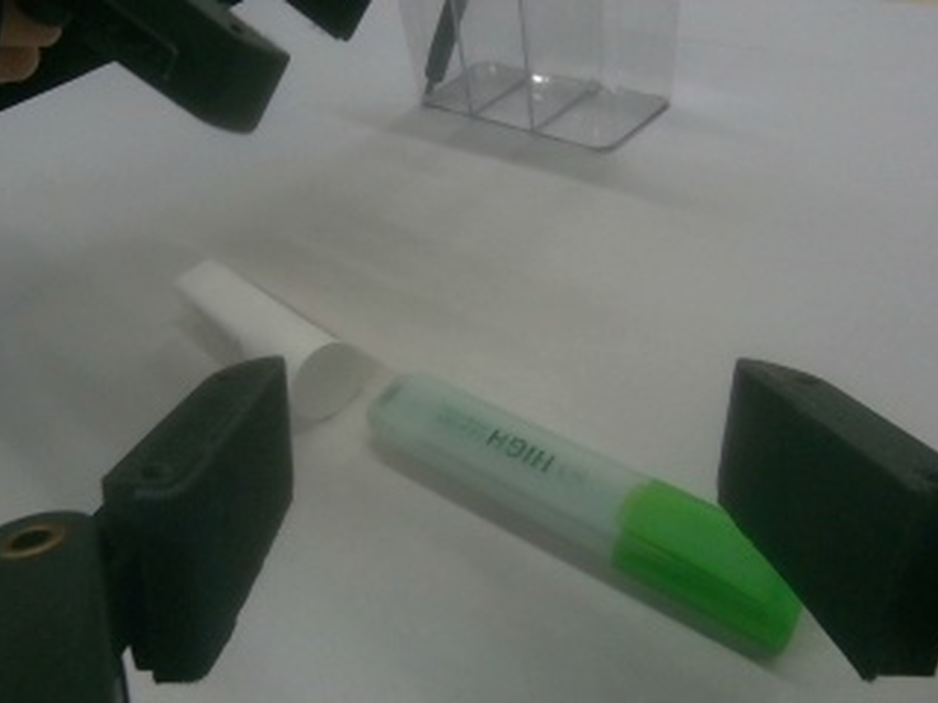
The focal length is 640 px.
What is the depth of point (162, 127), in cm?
40.1
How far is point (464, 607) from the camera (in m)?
0.159
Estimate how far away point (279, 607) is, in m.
0.167
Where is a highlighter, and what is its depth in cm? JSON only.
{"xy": [573, 496], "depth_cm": 15.8}
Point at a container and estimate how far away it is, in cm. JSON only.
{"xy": [546, 57], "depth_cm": 27.9}
